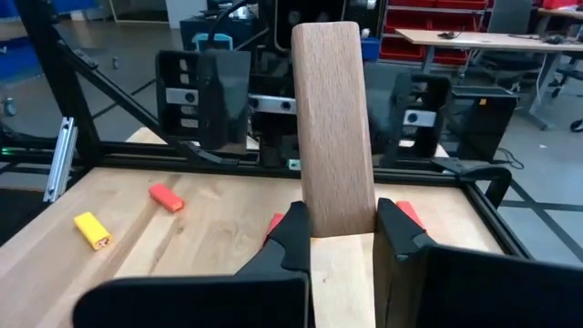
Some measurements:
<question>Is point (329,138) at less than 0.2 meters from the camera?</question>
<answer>yes</answer>
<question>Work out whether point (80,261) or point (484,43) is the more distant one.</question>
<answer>point (484,43)</answer>
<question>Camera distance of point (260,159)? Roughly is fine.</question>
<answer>roughly 0.57 meters</answer>
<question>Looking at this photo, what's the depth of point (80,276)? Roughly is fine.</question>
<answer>roughly 0.37 meters</answer>
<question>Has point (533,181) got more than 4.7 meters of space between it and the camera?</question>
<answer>no</answer>
